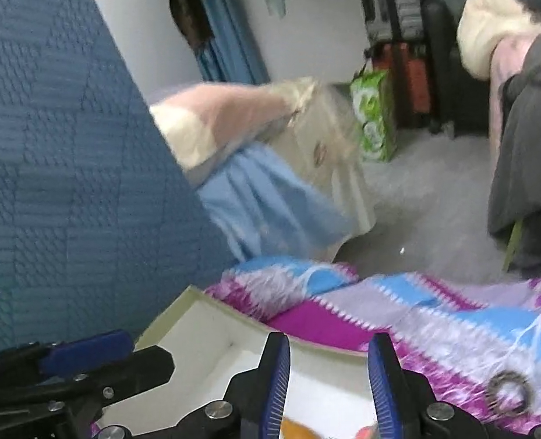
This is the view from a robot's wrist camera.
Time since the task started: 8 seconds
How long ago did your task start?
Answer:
My task started 8 seconds ago.
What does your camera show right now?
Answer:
My black gripper is over a pale open container on a colourful patterned cloth, with bags, fabric and a grey floor in the background.
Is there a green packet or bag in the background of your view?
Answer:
Yes, there is.
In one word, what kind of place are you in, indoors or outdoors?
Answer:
Indoors
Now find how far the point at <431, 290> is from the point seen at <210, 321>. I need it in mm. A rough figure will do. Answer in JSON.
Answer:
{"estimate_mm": 283}
